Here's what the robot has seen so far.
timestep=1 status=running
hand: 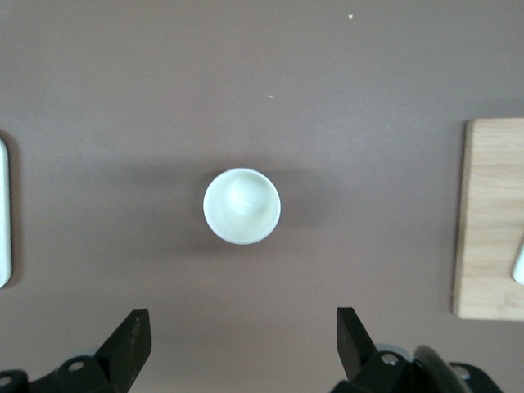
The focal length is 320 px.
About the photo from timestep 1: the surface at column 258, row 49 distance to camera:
0.373 metres.
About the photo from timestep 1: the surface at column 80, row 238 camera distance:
0.422 metres.
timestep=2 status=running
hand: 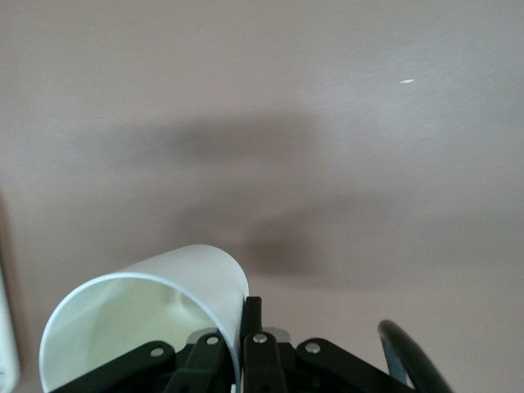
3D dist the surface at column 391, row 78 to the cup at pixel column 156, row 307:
0.205 metres.
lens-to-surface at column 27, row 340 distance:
0.299 metres.
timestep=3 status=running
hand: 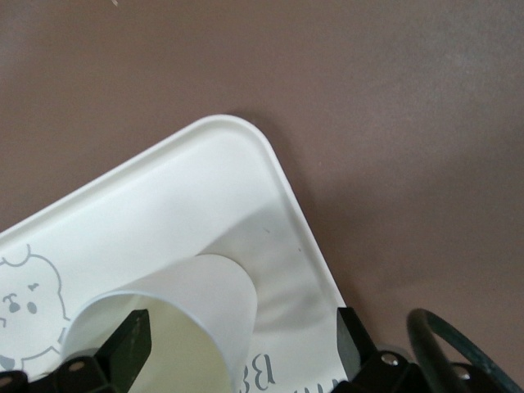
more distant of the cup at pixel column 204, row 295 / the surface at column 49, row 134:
The surface at column 49, row 134.
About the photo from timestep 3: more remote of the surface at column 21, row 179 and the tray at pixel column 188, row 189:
The surface at column 21, row 179.
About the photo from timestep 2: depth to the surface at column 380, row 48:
0.204 metres.
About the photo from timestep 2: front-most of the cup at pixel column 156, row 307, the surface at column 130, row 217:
The cup at pixel column 156, row 307.
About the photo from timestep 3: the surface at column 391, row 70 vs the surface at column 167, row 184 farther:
The surface at column 167, row 184.
